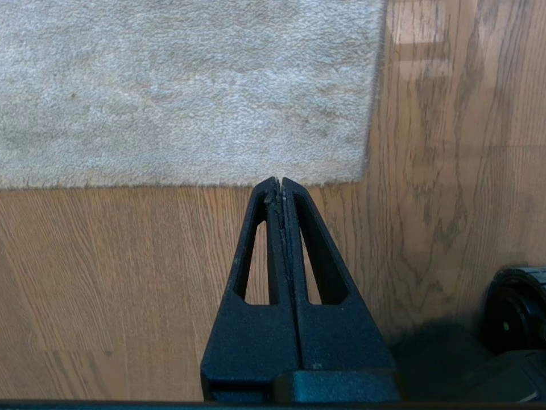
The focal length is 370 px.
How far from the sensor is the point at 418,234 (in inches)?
19.93

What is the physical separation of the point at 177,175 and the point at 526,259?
485mm

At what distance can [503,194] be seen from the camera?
485 mm

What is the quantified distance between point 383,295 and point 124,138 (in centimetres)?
41.6

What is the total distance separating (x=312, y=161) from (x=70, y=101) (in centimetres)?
29.2

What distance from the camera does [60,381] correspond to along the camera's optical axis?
1.991 feet

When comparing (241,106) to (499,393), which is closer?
(499,393)

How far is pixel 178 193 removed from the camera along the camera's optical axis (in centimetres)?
47.1

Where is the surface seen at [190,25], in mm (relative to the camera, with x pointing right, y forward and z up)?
(-88, 387, 191)

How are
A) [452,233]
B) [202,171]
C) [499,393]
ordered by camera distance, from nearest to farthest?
[499,393]
[202,171]
[452,233]

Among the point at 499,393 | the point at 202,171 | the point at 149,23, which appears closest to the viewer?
the point at 499,393

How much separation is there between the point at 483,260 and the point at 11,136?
2.099ft

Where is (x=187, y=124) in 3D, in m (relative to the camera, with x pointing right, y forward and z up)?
(-0.100, 0.426, 0.094)

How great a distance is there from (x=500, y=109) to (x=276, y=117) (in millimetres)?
261

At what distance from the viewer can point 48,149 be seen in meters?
0.435

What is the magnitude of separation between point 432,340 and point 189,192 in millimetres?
372

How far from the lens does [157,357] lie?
583 mm

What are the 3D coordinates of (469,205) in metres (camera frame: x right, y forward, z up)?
(0.253, 0.491, -0.001)

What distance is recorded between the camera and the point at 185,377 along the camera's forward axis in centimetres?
59.9

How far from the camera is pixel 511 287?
1.577 feet

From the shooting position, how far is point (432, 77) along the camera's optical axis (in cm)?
42.7

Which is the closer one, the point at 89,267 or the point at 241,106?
the point at 241,106
